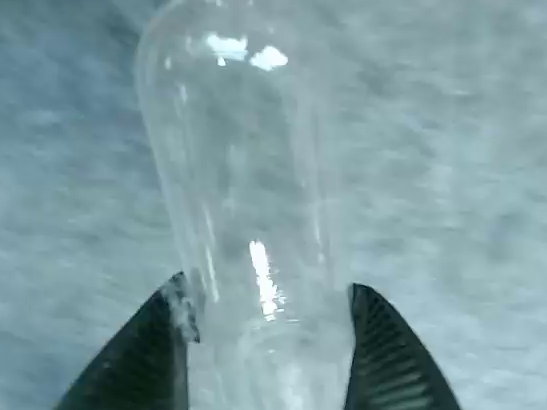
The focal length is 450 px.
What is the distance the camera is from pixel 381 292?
0.539ft

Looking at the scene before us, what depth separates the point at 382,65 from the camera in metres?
0.138

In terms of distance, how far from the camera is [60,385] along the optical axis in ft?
0.583

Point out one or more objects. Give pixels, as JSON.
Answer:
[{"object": "held bottle", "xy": [241, 199]}]

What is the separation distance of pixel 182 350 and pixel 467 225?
0.106 m

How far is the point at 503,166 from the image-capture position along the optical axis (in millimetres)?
148

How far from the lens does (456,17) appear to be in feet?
0.437

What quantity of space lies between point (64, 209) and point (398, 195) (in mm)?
113

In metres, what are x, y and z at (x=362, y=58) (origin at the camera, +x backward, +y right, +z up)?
(-0.138, 0.027, 0.045)

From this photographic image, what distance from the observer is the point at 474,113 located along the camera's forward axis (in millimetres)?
142

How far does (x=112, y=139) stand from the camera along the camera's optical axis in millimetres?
147

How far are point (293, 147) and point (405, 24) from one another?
49mm

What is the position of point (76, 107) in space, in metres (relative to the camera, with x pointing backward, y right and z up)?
(-0.145, -0.062, 0.031)

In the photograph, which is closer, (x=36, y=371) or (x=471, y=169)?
(x=471, y=169)

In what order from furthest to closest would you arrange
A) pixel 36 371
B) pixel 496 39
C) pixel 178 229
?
1. pixel 36 371
2. pixel 178 229
3. pixel 496 39

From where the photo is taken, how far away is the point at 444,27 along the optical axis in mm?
134

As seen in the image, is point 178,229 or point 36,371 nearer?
point 178,229
